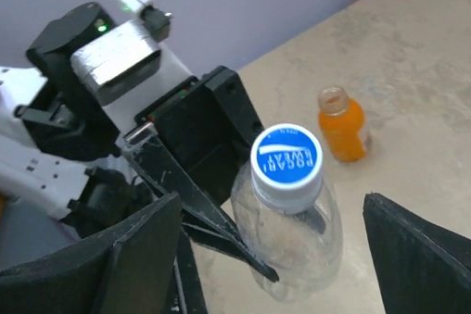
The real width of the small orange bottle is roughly 5.9cm.
